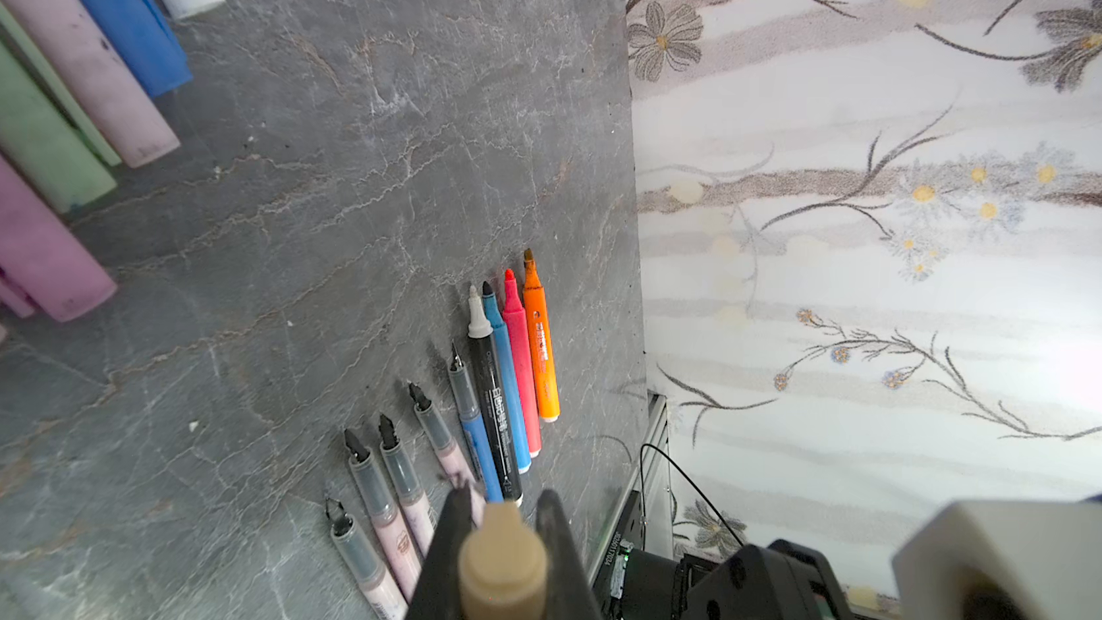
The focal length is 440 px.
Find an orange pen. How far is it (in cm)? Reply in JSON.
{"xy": [537, 306], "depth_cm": 30.8}
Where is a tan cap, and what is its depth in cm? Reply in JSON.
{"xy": [501, 551], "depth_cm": 6.4}
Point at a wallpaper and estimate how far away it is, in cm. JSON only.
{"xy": [875, 21], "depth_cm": 51.7}
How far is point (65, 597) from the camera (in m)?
0.11
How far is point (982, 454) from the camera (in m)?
0.55
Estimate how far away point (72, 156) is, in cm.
10.2
